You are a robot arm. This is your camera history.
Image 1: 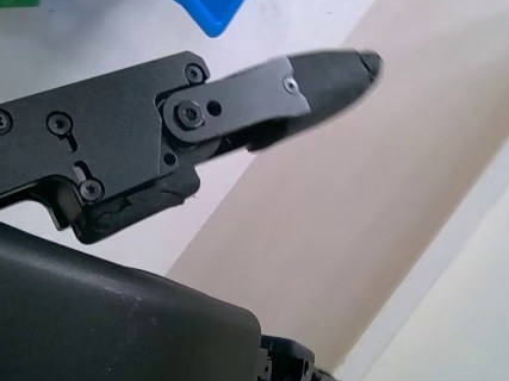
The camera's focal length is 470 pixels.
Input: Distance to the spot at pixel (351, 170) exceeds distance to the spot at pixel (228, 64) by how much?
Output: Taking the spot at pixel (228, 64) as the reference, the spot at pixel (351, 170) is farther away by 0.515 m.
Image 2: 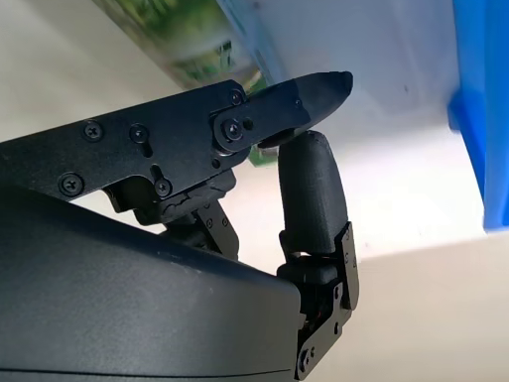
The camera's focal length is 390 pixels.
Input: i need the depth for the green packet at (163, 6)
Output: The green packet at (163, 6) lies at roughly 0.107 m from the camera.
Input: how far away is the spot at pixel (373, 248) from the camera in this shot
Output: The spot at pixel (373, 248) has a depth from the camera of 0.530 m.
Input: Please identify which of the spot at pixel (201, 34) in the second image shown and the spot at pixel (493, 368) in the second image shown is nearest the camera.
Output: Between the spot at pixel (493, 368) in the second image shown and the spot at pixel (201, 34) in the second image shown, the nearer to the camera turns out to be the spot at pixel (201, 34) in the second image shown.
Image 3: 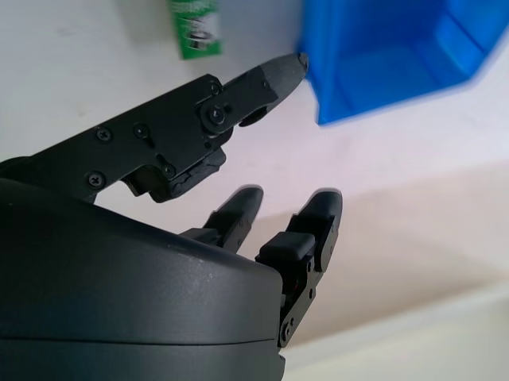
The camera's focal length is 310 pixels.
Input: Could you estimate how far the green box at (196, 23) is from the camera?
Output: The green box at (196, 23) sits 0.227 m from the camera.
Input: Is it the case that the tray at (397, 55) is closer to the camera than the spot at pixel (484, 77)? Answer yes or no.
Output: Yes
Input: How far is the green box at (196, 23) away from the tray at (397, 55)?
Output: As the crow flies, the green box at (196, 23) to the tray at (397, 55) is 0.214 m.
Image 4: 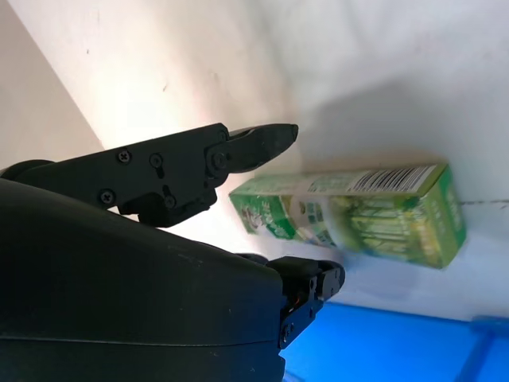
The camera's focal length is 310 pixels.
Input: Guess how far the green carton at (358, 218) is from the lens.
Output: The picture puts the green carton at (358, 218) at a depth of 0.132 m.
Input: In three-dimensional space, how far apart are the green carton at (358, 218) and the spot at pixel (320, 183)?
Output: Between the green carton at (358, 218) and the spot at pixel (320, 183), the distance is 0.036 m.
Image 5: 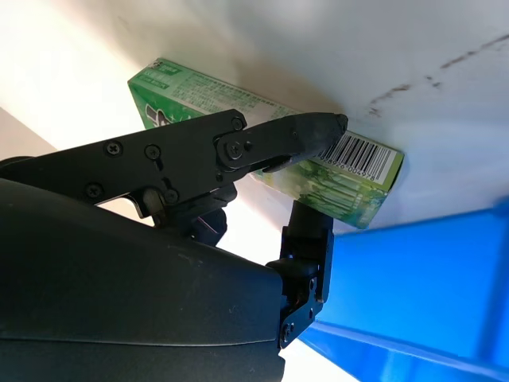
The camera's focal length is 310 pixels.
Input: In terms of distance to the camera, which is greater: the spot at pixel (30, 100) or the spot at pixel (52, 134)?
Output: Of the spot at pixel (30, 100) and the spot at pixel (52, 134), the more remote from the camera is the spot at pixel (52, 134).
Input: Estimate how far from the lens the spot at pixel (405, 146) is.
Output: Relative to the camera, the spot at pixel (405, 146) sits at a depth of 0.141 m.
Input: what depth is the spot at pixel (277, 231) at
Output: The z-distance from the camera to the spot at pixel (277, 231) is 0.302 m.
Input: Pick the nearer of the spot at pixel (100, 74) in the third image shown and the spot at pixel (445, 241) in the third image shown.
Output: Of the spot at pixel (100, 74) in the third image shown and the spot at pixel (445, 241) in the third image shown, the one in front from the camera's view is the spot at pixel (100, 74) in the third image shown.
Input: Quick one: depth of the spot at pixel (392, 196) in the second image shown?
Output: The camera sees the spot at pixel (392, 196) in the second image shown at a depth of 0.349 m.
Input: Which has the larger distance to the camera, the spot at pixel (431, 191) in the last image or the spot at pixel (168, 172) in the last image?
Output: Seen from the camera, of the spot at pixel (431, 191) in the last image and the spot at pixel (168, 172) in the last image the further one is the spot at pixel (431, 191) in the last image.
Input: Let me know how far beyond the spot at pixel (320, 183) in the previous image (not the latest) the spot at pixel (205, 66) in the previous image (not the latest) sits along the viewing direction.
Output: Depth-wise, the spot at pixel (205, 66) in the previous image (not the latest) exceeds the spot at pixel (320, 183) in the previous image (not the latest) by 0.051 m.
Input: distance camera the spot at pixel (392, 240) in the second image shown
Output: The distance between the lens and the spot at pixel (392, 240) in the second image shown is 0.497 m.
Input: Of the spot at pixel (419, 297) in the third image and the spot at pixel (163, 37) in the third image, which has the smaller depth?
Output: Between the spot at pixel (163, 37) in the third image and the spot at pixel (419, 297) in the third image, the nearer to the camera turns out to be the spot at pixel (163, 37) in the third image.
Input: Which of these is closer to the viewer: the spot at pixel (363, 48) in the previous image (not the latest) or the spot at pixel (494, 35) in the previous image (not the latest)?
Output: Of the spot at pixel (363, 48) in the previous image (not the latest) and the spot at pixel (494, 35) in the previous image (not the latest), nearest the camera position is the spot at pixel (494, 35) in the previous image (not the latest).
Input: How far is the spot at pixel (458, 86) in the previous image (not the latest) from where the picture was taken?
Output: From where the picture was taken, the spot at pixel (458, 86) in the previous image (not the latest) is about 0.111 m away.
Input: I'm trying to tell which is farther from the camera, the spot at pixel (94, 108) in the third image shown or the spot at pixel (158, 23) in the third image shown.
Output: Between the spot at pixel (94, 108) in the third image shown and the spot at pixel (158, 23) in the third image shown, the greater distance from the camera belongs to the spot at pixel (94, 108) in the third image shown.
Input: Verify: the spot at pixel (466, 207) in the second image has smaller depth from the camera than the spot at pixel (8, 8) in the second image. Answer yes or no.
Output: No
